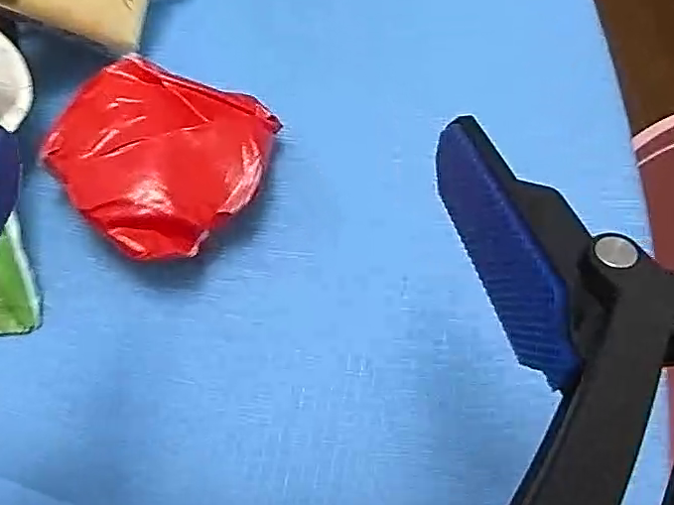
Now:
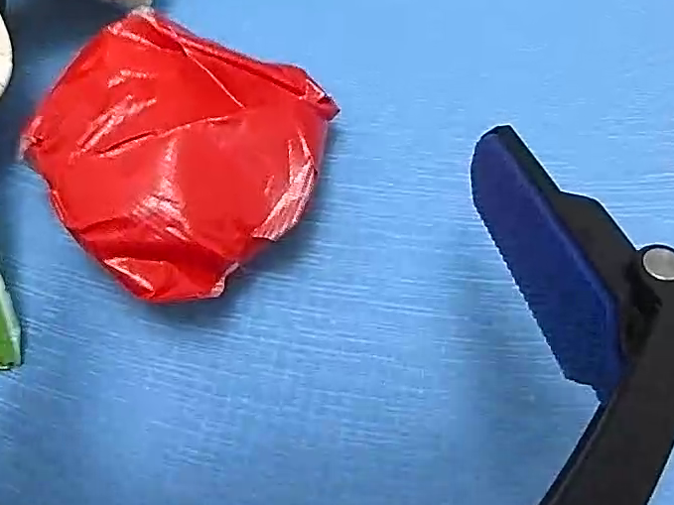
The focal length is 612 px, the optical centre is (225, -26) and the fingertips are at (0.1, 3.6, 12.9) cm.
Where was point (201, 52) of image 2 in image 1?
[176, 84]
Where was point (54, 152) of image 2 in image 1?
[67, 157]
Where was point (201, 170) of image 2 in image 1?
[179, 165]
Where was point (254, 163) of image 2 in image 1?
[218, 159]
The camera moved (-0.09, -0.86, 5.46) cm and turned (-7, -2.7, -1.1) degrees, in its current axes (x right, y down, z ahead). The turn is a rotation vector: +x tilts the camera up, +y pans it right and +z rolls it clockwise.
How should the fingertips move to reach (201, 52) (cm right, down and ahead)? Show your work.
Match in image 1: (176, 84)
Lens distortion: small
With the camera's turn undone = (176, 84) rotated by (7, 2.7, 1.1) degrees = (204, 7)
Disparity in y = 7 − 52 = -45 px
Pixels from centre = 7 − (-26) = 33 px
Depth = (focal length × move down − pixels from centre × move ahead) ÷ disparity = (612 × (-0.86) − 33 × 5.46) ÷ (-45) = (-526.32 − 180.18) ÷ (-45) = -706.5 ÷ (-45) = 15.7 cm
Right of the camera = (x − centre x) × depth ÷ focal length = (201 − 225) × 15.7 ÷ 612 = -0.6 cm
Down from the camera = (y − centre y) × depth ÷ focal length = (52 − (-26)) × 15.7 ÷ 612 = 2.0 cm
From the fingertips = (right, down, depth) − fingertips = (-0.6, 2.0, 15.7) − (0.1, 3.6, 12.9) = (-0.7, -1.6, 2.8) cm
Between the fingers? no
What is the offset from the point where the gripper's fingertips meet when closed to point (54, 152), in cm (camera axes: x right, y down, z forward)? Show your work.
Match in image 1: (67, 157)
Lens distortion: large, but it has little effect on this depth
With the camera's turn undone = (67, 157) rotated by (7, 2.7, 1.1) degrees = (99, 74)
Disparity in y = 74 − 152 = -78 px
Pixels from centre = 74 − (-26) = 100 px
Depth = (focal length × move down − pixels from centre × move ahead) ÷ disparity = (612 × (-0.86) − 100 × 5.46) ÷ (-78) = (-526.32 − 546) ÷ (-78) = -1072.32 ÷ (-78) = 13.7 cm
Right of the camera ≈ -4.1 cm
Down from the camera ≈ 4.2 cm
From the fingertips = (right, down, depth) − fingertips = (-4.1, 4.2, 13.7) − (0.1, 3.6, 12.9) = (-4.2, 0.6, 0.8) cm
Between the fingers? maybe
